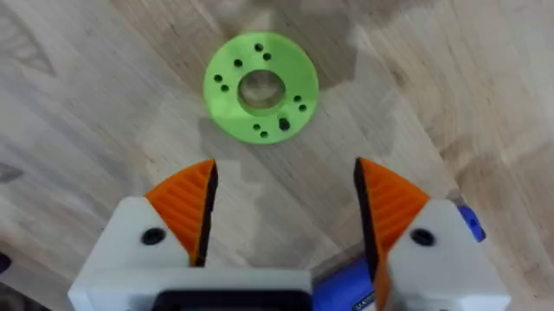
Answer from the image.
Quick one: is the green disc under 20 cm wide?

Yes.

the depth at the green disc? (Unit: centimeters)

23.2

